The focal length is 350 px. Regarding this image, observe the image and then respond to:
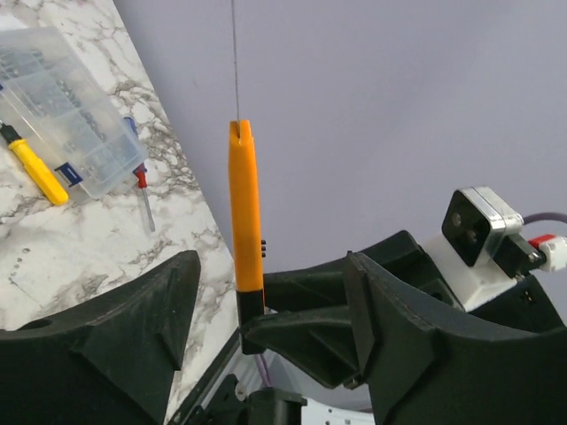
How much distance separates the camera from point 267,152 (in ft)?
2.252

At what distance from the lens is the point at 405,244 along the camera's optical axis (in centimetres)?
23.8

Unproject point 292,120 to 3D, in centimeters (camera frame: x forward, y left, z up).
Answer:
(65.8, -1.2, 18.2)

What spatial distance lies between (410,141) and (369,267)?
54.9 centimetres

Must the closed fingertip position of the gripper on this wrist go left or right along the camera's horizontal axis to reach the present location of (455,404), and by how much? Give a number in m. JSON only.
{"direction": "right", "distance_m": 0.036}

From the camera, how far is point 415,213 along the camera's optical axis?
2.115 ft

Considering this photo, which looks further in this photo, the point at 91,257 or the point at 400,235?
the point at 91,257

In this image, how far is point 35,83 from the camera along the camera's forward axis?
39.1cm

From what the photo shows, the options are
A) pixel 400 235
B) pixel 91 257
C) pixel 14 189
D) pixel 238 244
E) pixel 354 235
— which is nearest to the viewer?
pixel 238 244

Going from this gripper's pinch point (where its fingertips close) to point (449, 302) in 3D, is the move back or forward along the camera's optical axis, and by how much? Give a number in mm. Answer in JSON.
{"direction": "forward", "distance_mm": 58}

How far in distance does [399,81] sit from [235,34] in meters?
0.312

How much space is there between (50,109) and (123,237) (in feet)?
0.605

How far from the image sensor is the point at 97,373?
0.069m

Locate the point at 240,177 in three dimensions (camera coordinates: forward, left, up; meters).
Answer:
(0.144, 0.019, 0.016)

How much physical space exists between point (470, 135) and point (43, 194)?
63.3 centimetres

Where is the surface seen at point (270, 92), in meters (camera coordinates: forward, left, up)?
(0.654, 0.030, 0.235)

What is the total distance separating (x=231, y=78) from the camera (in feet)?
2.190

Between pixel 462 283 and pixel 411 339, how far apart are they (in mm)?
176

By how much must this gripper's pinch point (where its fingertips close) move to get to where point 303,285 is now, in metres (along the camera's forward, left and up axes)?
(0.079, -0.018, -0.026)

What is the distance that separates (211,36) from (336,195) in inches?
15.17

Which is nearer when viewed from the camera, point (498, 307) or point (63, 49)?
point (498, 307)

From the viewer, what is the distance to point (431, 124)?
0.594 metres

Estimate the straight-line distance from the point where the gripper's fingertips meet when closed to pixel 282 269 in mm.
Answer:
603

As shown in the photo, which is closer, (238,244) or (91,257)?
(238,244)

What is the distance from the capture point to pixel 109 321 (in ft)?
0.246

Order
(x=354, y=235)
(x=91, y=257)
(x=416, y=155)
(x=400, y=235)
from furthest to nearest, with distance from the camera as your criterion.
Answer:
(x=354, y=235) → (x=416, y=155) → (x=91, y=257) → (x=400, y=235)

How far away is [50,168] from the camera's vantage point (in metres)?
0.404
